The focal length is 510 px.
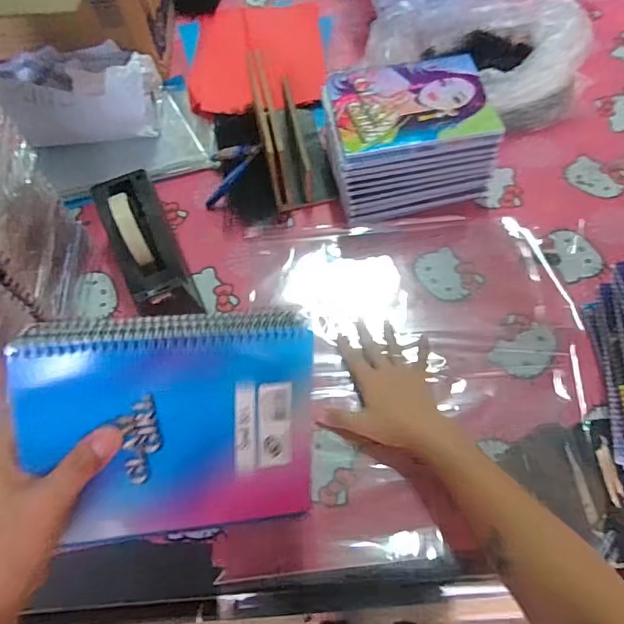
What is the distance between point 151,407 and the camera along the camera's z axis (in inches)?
13.82

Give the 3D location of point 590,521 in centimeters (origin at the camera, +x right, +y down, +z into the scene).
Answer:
(28.7, 21.6, 53.1)

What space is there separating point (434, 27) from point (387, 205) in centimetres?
37.1

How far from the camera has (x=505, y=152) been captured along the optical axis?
76.7 cm

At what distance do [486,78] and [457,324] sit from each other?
0.357m

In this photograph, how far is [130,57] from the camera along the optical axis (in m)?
0.792

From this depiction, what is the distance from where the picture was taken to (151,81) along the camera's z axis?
793mm

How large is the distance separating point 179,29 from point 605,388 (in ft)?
3.054

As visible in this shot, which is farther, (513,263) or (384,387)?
(513,263)

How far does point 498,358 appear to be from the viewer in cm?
61.8

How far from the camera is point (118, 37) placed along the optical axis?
78.7cm

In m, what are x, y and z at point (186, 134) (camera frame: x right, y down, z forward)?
(-0.208, -0.294, 0.853)

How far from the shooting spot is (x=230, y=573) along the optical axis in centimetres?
52.3

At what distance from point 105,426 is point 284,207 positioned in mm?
460

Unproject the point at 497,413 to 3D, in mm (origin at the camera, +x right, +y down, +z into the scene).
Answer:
(213, 117, 590)

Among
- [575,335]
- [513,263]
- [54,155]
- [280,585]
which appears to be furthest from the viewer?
[54,155]

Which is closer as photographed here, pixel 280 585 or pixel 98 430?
pixel 98 430

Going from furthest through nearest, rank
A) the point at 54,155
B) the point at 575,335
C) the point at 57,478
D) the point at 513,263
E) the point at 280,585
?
the point at 54,155, the point at 513,263, the point at 575,335, the point at 280,585, the point at 57,478

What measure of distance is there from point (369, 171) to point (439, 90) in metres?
0.148

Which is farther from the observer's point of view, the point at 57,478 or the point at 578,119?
the point at 578,119

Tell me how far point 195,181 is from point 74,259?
0.702ft

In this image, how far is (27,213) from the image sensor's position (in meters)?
0.561

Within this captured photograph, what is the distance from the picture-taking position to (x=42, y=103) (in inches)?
28.90
